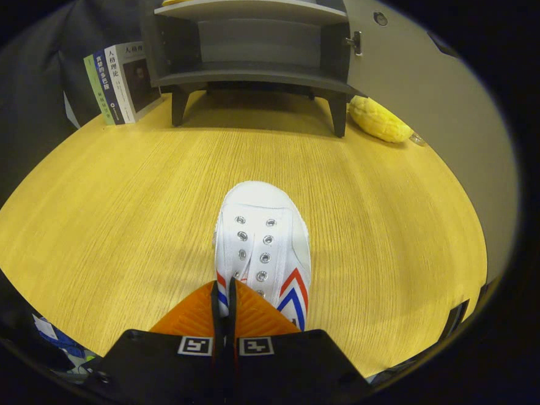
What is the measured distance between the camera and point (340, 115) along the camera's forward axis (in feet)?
1.088

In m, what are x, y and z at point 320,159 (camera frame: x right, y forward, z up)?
(0.082, 0.304, 0.077)

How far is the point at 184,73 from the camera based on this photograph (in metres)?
0.261

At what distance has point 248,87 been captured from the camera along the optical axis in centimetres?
48.4

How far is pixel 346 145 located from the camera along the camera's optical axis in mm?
341

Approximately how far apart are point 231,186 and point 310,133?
7.97 inches

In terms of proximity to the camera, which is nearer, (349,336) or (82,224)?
(349,336)

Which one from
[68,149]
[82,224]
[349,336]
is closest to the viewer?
[349,336]

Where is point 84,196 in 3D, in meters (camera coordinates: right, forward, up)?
(-0.286, 0.213, 0.013)

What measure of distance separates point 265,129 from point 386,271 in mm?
319

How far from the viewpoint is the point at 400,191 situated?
0.930ft

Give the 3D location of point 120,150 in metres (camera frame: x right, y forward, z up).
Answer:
(-0.272, 0.287, 0.115)

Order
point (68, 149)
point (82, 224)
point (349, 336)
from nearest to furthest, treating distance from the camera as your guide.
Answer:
point (349, 336), point (82, 224), point (68, 149)

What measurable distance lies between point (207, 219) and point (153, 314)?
0.134 metres

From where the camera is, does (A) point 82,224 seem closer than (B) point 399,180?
Yes

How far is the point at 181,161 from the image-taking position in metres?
0.276

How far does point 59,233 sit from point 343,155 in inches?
18.74

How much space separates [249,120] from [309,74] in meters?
0.159

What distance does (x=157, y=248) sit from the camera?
18.6 centimetres

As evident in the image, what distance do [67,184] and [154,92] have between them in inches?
13.45

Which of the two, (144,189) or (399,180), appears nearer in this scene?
(144,189)

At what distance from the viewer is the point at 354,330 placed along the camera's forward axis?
15.2 cm

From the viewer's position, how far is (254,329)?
82 millimetres
